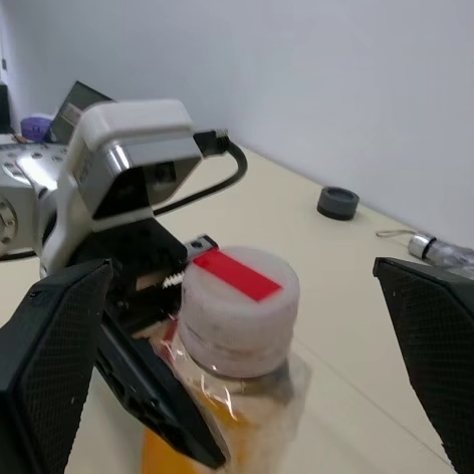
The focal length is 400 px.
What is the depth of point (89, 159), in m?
0.154
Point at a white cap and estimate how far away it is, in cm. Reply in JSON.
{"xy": [239, 335], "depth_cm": 12.7}
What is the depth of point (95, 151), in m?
0.149
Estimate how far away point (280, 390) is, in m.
0.142
